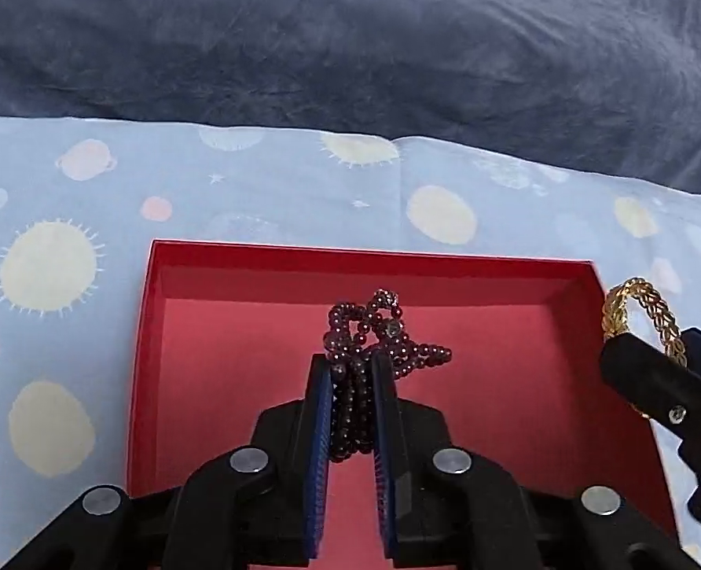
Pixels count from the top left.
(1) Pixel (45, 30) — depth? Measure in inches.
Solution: It's about 20.9 inches away.
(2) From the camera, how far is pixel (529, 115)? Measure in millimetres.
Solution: Its depth is about 775 millimetres.
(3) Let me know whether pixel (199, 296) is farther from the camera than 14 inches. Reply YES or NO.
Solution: NO
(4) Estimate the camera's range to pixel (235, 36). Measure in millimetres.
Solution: Somewhere near 607 millimetres.
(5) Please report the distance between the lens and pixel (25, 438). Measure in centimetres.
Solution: 18.3 centimetres, roughly.
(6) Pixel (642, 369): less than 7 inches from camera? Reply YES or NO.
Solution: YES
